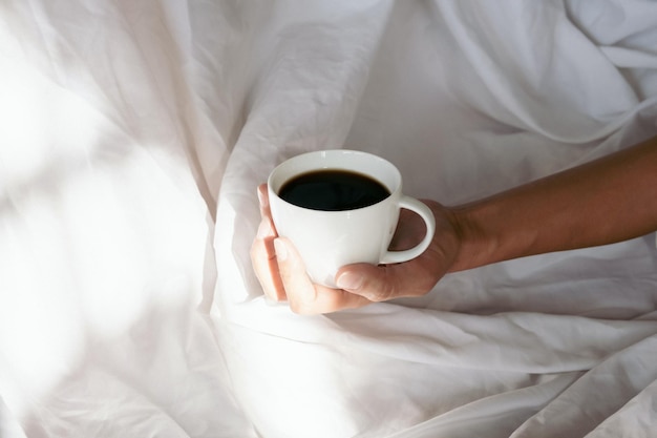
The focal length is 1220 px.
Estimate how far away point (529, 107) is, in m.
1.06
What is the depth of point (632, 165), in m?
0.97
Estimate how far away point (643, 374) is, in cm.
89.0
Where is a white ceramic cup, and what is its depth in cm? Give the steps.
Pixel: (343, 225)
Opposite edges: (270, 202), (433, 231)
Span in pixels = sqrt((433 - 270)^2 + (231 - 202)^2) = 166 px
Real span ≈ 11.2 cm
Distance from the camera = focal length * real span / span in pixels = 1220 * 11.2 / 166 = 82.3 cm
